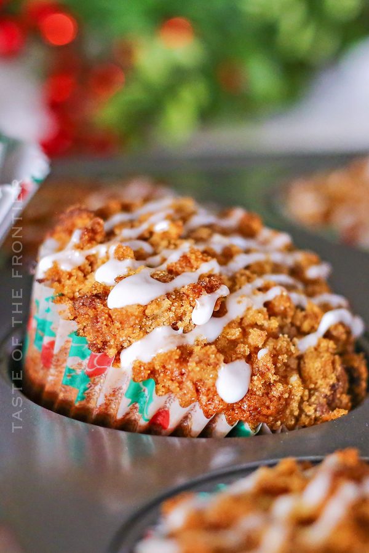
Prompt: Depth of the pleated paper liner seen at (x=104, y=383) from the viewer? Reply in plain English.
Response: About 191 mm from the camera.

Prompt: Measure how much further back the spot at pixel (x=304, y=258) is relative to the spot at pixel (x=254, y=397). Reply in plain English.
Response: It's 40 mm deeper.

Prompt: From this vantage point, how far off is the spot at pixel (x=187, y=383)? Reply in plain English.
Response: I'd say 185 mm.

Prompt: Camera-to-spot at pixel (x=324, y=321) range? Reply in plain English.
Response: 204 mm, roughly.

